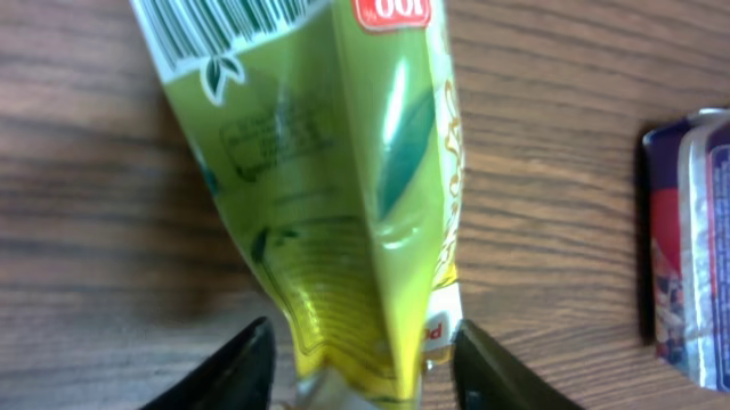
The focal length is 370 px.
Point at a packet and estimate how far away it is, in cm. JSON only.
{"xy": [688, 146], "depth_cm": 15.7}
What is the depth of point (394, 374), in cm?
8.1
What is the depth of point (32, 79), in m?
0.090
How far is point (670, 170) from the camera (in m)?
0.164
